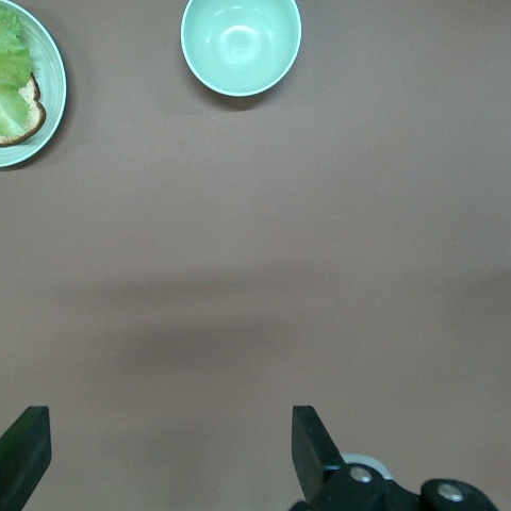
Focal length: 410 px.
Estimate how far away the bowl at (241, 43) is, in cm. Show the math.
Physical span ≈ 13.3 cm
Opposite edges: (182, 47), (298, 47)
Span in pixels = 298 − 182 = 116 px
Depth = focal length × physical span / span in pixels = 410 × 13.3 / 116 = 47.0 cm
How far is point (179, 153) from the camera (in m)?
0.53
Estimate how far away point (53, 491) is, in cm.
62.2
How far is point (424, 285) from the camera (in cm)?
56.0
